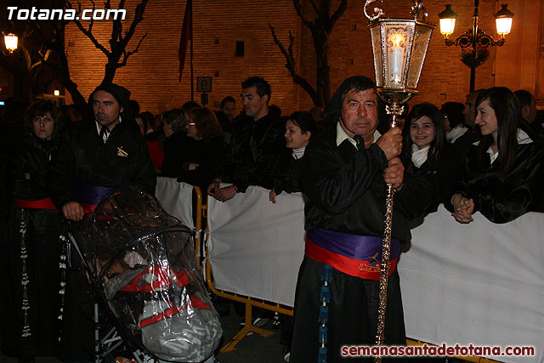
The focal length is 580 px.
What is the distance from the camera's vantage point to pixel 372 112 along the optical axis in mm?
3457

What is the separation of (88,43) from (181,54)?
10.2 meters

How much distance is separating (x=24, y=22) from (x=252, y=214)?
26230mm

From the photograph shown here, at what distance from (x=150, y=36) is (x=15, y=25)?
16.6 m

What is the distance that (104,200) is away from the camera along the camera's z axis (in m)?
4.09

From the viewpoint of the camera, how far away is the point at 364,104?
3418mm

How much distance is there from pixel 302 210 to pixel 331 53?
2364 centimetres

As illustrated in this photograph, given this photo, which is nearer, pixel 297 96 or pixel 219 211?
pixel 219 211

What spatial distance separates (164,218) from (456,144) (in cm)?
291

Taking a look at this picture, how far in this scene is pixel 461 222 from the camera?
4.49 meters

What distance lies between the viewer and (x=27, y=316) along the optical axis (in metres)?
5.50

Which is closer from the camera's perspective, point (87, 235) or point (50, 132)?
point (87, 235)

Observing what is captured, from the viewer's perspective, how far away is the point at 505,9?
14414 mm

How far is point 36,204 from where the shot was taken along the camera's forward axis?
545 cm

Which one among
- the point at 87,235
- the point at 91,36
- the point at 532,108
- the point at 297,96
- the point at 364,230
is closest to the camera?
the point at 364,230

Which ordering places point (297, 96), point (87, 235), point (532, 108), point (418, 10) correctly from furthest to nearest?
point (297, 96), point (532, 108), point (87, 235), point (418, 10)

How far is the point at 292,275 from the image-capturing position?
5672mm

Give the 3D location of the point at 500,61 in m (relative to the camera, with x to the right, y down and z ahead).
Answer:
(9.33, -4.90, 23.53)

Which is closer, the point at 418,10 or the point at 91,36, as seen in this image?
the point at 418,10

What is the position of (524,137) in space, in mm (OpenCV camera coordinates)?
(1932, -339, 4414)

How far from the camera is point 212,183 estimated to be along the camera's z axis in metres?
6.25

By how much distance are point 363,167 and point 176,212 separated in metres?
4.03

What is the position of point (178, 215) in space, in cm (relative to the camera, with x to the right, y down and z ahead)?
(-109, 40, 673)
